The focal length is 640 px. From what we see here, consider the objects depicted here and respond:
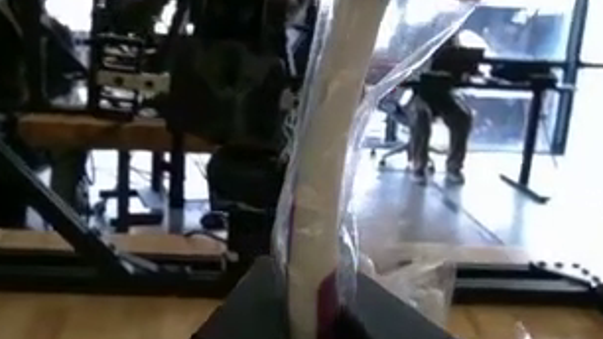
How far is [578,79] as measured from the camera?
450.3 centimetres

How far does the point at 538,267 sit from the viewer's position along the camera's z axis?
0.74 m

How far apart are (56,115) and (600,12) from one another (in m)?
3.97

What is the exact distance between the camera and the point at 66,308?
1.932 ft

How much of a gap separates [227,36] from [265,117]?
0.202 feet

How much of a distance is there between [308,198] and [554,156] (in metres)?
4.83

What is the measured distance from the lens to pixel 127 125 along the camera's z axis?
1.55m

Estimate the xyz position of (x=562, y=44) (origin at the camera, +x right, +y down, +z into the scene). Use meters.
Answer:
(1.758, -0.847, 4.510)

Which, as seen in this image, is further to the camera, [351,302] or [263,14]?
[263,14]

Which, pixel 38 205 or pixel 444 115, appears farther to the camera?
pixel 444 115

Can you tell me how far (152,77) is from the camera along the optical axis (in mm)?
428

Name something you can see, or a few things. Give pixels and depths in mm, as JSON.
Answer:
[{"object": "plastic-wrapped toothbrush", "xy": [363, 67], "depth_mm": 88}]

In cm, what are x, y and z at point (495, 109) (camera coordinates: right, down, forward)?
(126.3, -39.4, 433.9)

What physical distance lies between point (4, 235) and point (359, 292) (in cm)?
76.4

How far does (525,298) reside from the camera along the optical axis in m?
0.68

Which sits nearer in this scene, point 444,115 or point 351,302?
point 351,302

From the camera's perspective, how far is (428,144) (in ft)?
12.55

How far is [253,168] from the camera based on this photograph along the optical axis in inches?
23.98
